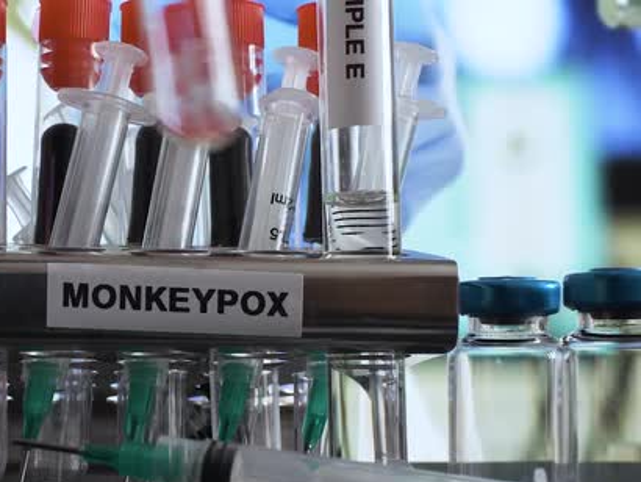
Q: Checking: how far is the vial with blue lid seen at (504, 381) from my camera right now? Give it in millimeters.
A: Roughly 340 mm
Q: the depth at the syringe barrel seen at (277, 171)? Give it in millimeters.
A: Roughly 331 mm
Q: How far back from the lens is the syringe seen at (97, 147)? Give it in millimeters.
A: Roughly 323 mm
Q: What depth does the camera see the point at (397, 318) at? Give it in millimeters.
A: Roughly 300 mm
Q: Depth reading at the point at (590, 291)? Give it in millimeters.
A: Roughly 309 mm
